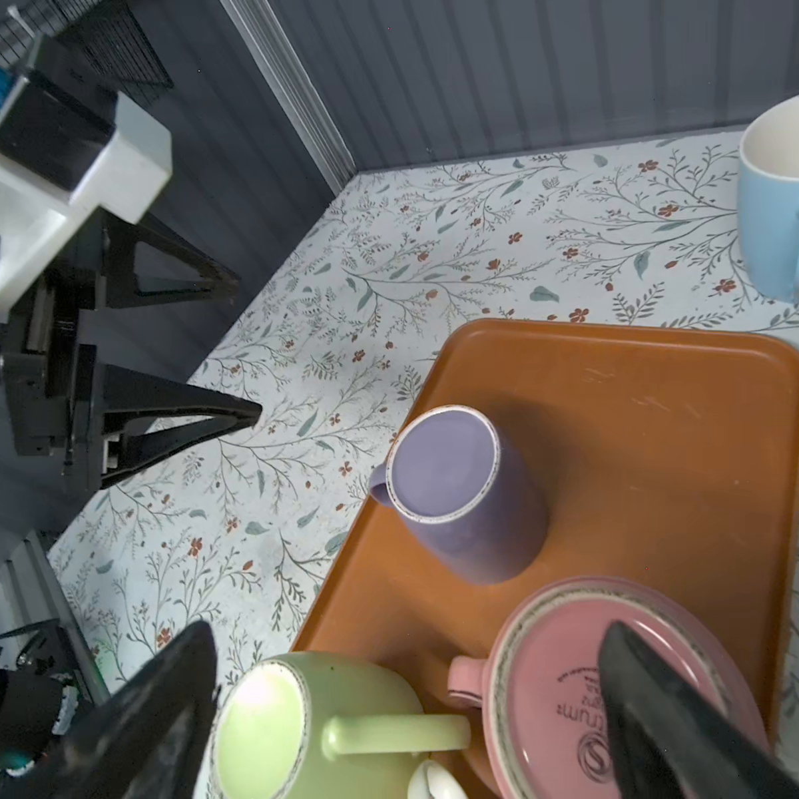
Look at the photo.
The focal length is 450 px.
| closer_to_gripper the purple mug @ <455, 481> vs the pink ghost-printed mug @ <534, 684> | the pink ghost-printed mug |
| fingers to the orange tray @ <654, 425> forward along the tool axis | 20 cm |
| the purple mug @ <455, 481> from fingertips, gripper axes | 3 cm to the right, 7 cm down and 14 cm forward |
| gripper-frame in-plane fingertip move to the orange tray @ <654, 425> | 17 cm to the right and 7 cm down |
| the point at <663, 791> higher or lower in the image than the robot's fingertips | lower |
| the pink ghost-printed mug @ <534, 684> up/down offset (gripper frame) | 7 cm down |
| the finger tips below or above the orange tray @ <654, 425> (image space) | below |
